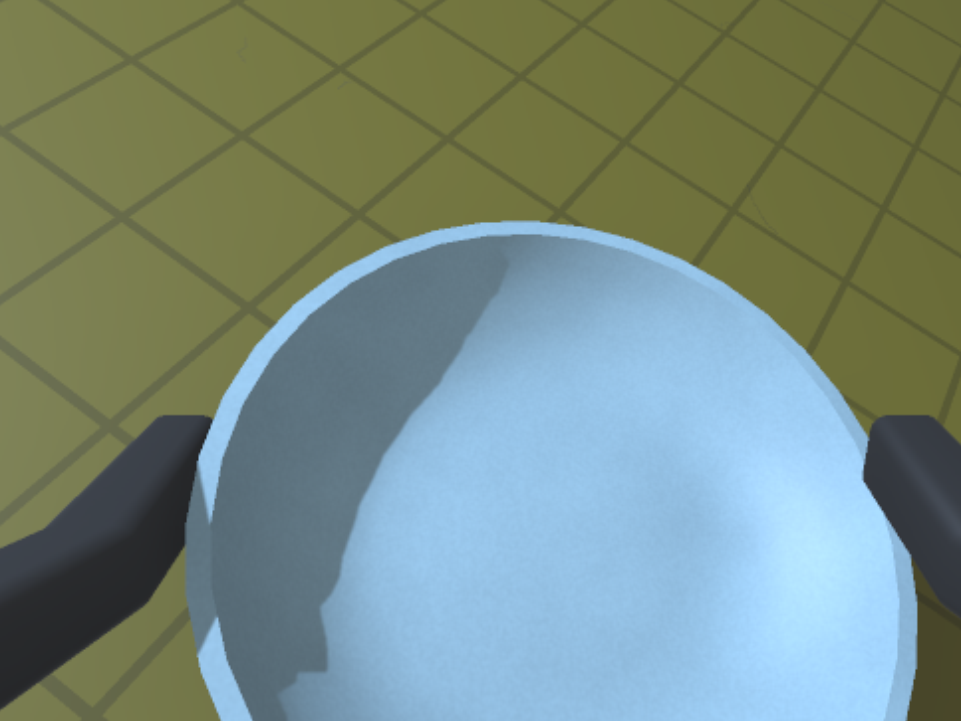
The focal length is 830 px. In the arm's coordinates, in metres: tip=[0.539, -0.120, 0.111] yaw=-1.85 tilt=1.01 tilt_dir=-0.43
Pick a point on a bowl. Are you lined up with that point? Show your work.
Bowl: at (545, 539)
Going straight down, the gripper lands at: (514, 504)
Gap right in the image ≈ 0.006 m
Gap up in the image ≈ -0.006 m
Image right, in the arm's axes = (cos(yaw), sin(yaw)) = (cos(-1.85), sin(-1.85)) = (-0.276, -0.961)
Image up, in the arm's axes = (-sin(yaw), cos(yaw)) = (0.961, -0.276)
Move = gap right · image right + gap up · image up = 0.006 · (-0.276, -0.961) + (-0.006) · (0.961, -0.276) = (-0.007, -0.004) m
New position = tip + move = (0.539, -0.120) + (-0.007, -0.004) = (0.532, -0.124) m
Length of the move = √((-0.007)² + (-0.004)²) = 0.008 m
Lined up (within 0.02 m)? 0.008 < 0.02, so yes
